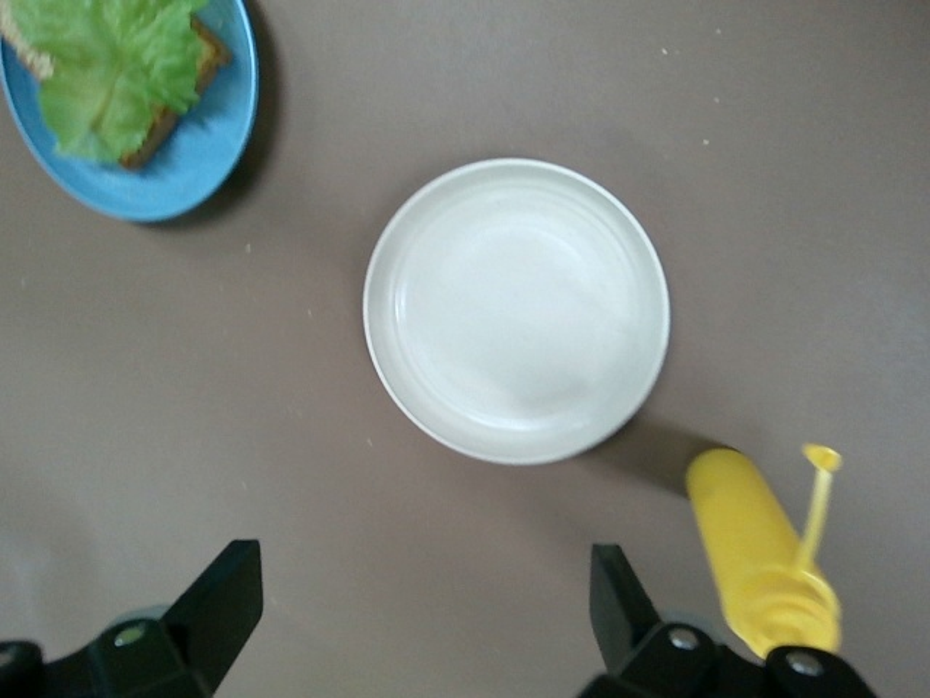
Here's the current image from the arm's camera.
Operator: To move the blue plate at (188,173) away from the middle of the image, do I slide it left or right? Format: JSON
Robot: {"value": "left"}
Operator: Which answer, left or right, is the true side of the gripper where the yellow squeeze bottle at (756,566) sits in the camera view? Format: JSON
Robot: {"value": "right"}
